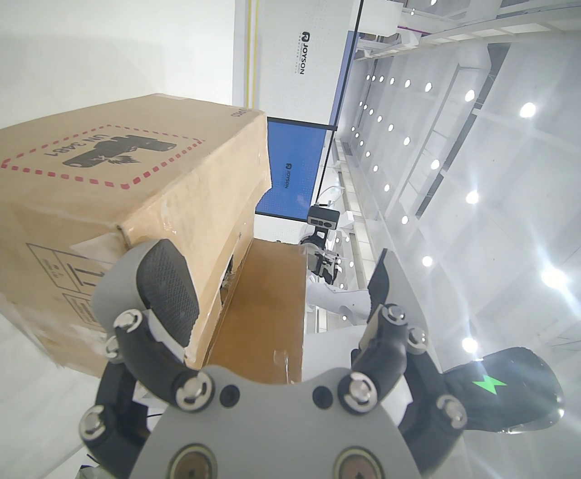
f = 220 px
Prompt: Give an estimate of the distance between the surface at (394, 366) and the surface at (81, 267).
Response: about 133 millimeters

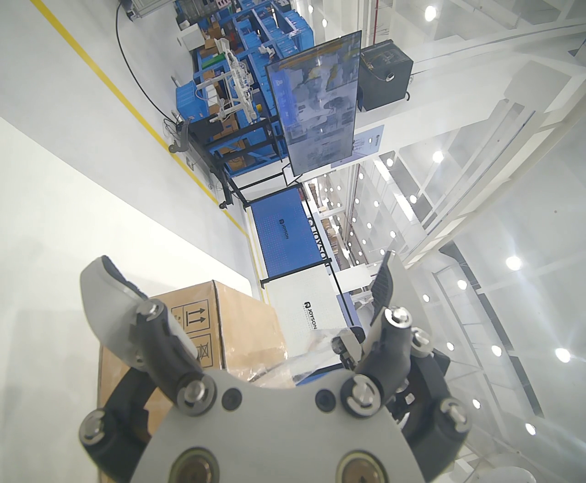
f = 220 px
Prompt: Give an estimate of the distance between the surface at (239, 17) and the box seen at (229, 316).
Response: about 5805 millimeters

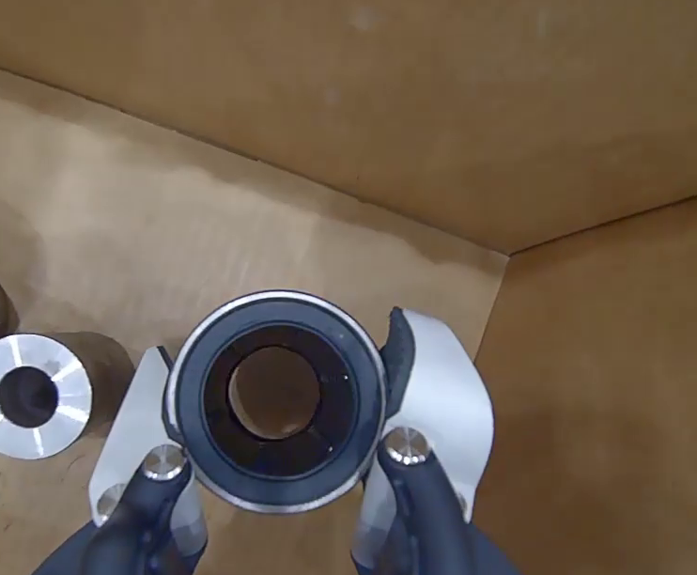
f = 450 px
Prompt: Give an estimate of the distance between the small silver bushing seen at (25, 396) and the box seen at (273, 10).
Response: about 125 millimeters

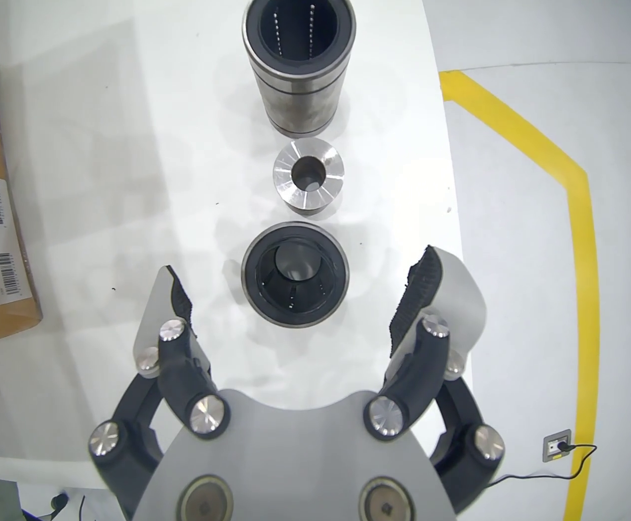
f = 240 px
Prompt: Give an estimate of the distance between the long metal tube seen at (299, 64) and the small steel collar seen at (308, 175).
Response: about 50 millimeters

